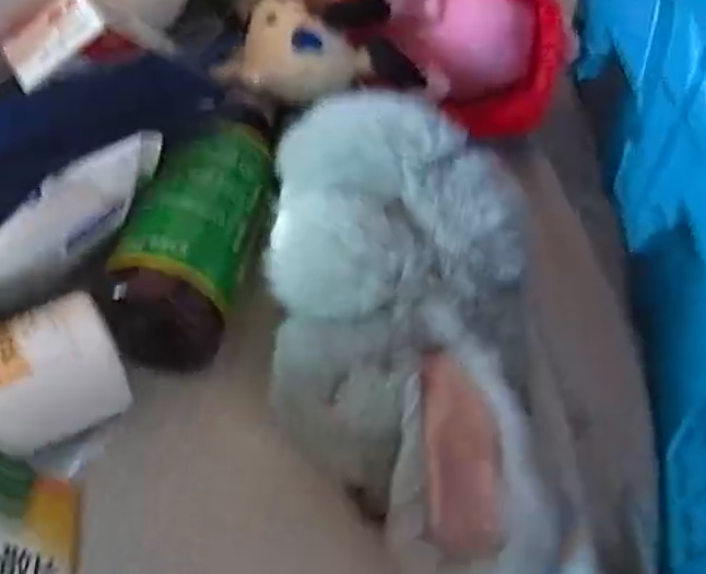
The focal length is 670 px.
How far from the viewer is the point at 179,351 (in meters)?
0.190

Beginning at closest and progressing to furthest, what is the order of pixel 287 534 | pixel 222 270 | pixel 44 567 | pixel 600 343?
pixel 44 567
pixel 287 534
pixel 222 270
pixel 600 343

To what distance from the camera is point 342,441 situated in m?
0.182

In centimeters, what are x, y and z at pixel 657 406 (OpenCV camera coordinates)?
(11.7, 3.7, 23.3)

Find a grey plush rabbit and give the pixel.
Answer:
(396,319)

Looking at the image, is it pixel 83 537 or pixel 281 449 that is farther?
pixel 281 449

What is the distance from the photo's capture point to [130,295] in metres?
0.183

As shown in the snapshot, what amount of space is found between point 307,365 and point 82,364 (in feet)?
0.207

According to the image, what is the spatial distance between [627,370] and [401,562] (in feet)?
0.400

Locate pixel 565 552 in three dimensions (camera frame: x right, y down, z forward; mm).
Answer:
(69, 74, 186)

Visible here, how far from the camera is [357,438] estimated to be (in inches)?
7.17

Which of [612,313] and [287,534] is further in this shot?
[612,313]

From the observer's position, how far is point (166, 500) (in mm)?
164

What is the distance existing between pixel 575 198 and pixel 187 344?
0.634ft

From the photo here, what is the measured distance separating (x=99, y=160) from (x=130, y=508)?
0.105 meters

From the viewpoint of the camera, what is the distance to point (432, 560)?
0.548 feet

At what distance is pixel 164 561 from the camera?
154 mm

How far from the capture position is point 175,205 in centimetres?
20.2
